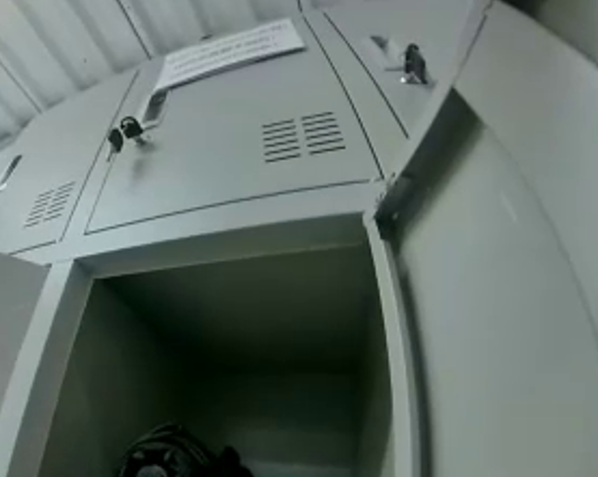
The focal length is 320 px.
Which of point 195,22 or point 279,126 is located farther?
point 195,22

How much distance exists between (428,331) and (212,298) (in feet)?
0.755

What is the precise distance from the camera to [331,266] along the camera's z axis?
320 mm

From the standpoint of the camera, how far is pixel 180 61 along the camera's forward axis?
1.635 ft

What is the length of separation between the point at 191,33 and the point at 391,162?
154.8 centimetres

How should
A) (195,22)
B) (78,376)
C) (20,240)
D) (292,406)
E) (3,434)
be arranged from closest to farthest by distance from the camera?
(3,434), (78,376), (20,240), (292,406), (195,22)

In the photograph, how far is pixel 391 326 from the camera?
0.180m

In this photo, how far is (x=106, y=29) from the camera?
1303mm

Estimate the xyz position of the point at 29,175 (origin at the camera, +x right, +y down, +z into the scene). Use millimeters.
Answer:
(-377, -119, 377)

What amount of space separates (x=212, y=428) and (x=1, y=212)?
49.1 cm

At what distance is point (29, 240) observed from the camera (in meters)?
0.275

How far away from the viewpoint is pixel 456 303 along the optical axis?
0.163 metres

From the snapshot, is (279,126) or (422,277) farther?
(279,126)

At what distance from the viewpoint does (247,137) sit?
315 millimetres

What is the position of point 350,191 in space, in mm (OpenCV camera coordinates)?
(37, -33, 251)

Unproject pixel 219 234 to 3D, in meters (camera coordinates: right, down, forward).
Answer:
(-0.057, -0.004, 0.242)

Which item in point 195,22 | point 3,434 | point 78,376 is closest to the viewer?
point 3,434

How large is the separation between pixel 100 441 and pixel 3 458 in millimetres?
123

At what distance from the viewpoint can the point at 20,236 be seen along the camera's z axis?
0.932 feet

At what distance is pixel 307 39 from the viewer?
0.452 metres

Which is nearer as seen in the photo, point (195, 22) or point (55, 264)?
point (55, 264)

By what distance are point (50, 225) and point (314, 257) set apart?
273 millimetres

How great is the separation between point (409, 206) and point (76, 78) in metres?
1.868
